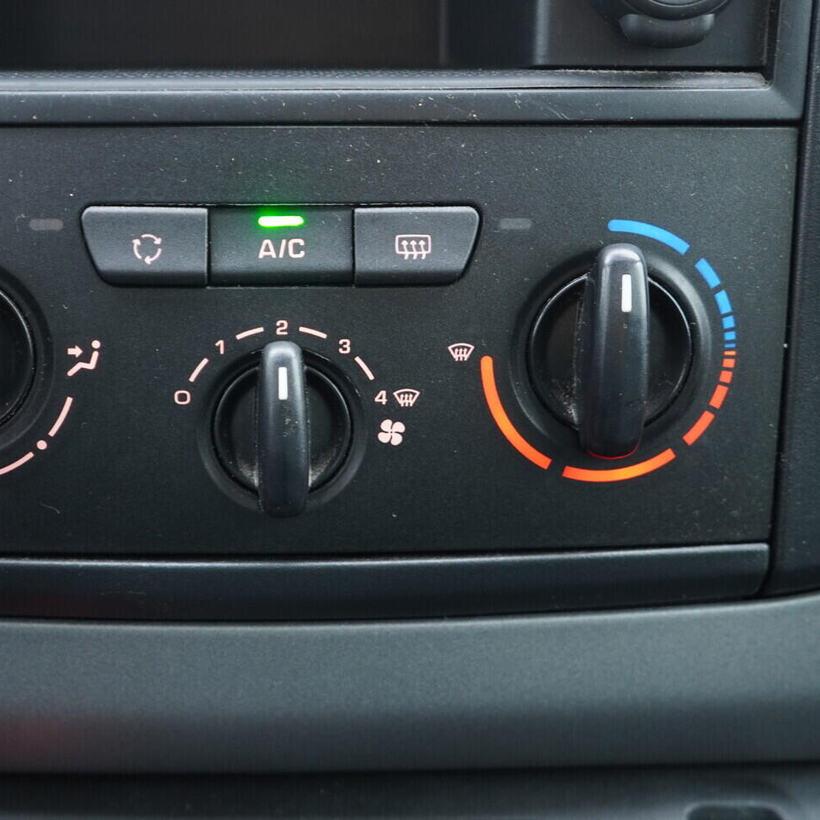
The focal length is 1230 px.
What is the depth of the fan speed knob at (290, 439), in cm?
24.5
